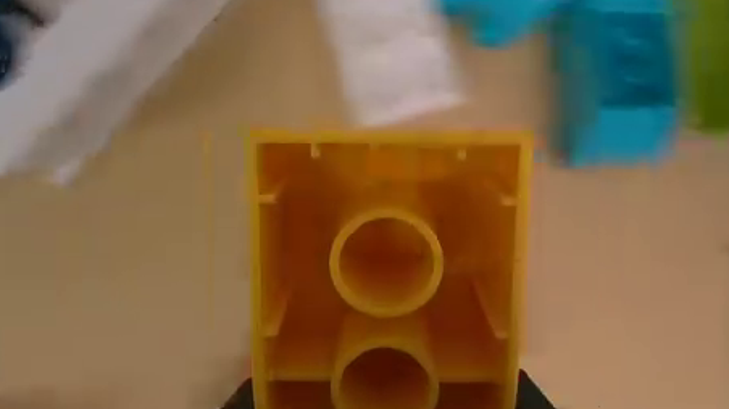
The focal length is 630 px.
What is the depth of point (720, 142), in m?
0.230
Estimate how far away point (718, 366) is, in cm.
23.2
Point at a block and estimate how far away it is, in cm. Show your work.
Position in the image: (389, 235)
Edges: (254, 347), (518, 347)
Apparent size = 518 - 254 = 264 px
Actual size: about 3.2 cm
Distance from the camera = focal length * actual size / apparent size = 630 * 3.2 / 264 = 7.6 cm
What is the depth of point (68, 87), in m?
0.132
